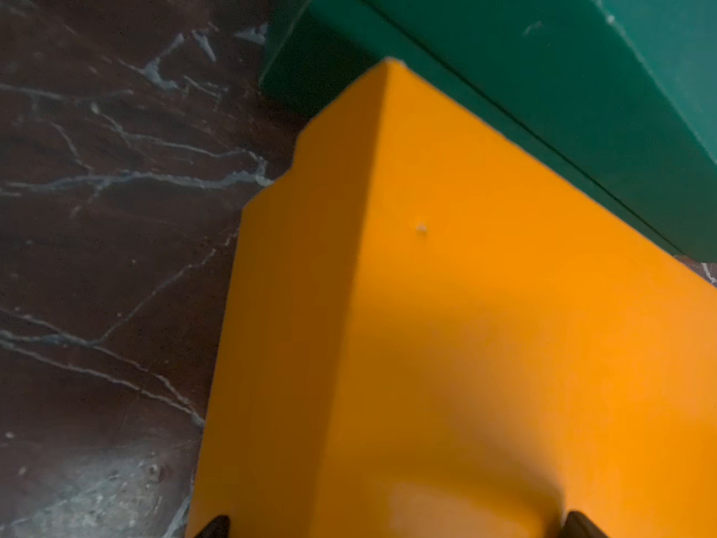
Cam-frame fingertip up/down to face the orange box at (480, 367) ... Up.
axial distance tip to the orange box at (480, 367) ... 0.6 cm.
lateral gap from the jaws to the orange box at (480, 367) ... 1.8 cm to the right.
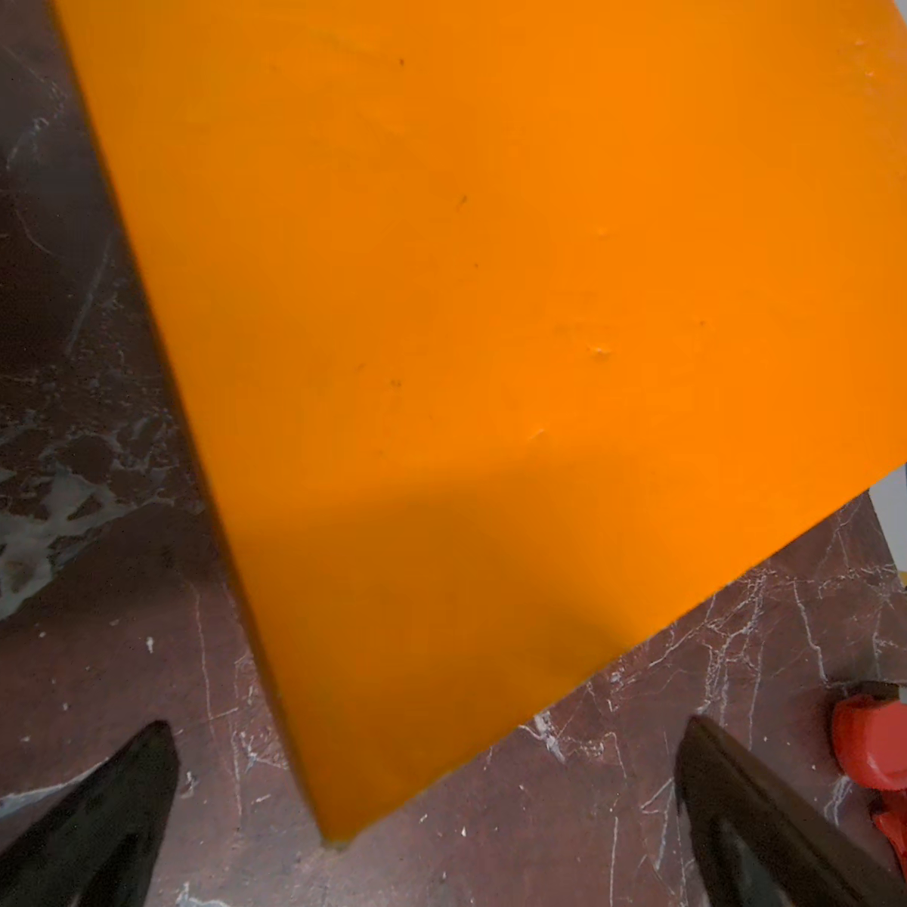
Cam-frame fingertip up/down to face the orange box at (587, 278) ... Up.
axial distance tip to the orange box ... 6.6 cm.
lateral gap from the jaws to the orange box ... 3.9 cm to the right.
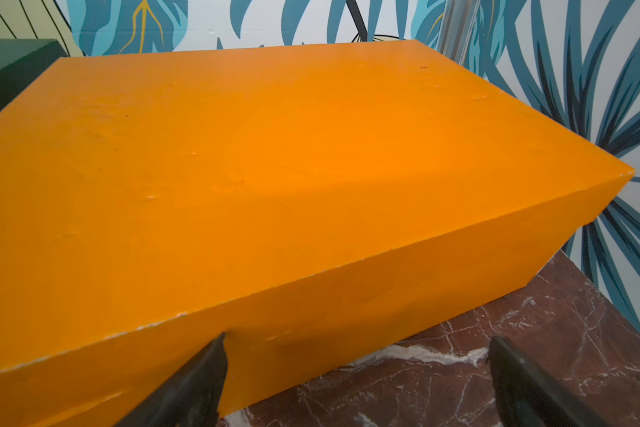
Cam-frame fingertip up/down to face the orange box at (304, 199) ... Up.
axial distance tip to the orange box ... 4.6 cm.
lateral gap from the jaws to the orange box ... 2.5 cm to the left.
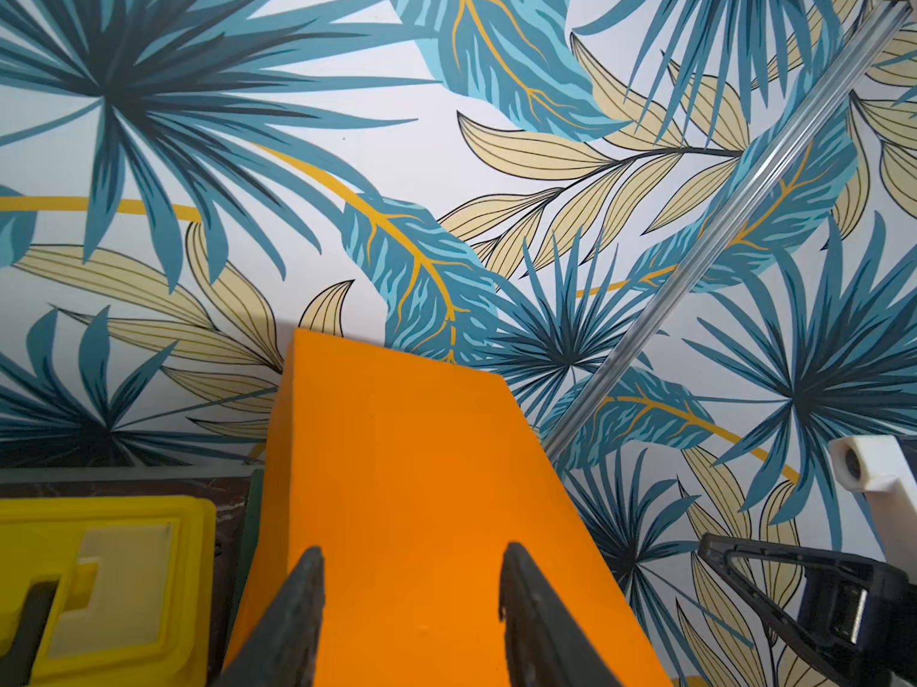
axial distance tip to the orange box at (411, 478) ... 15.9 cm.
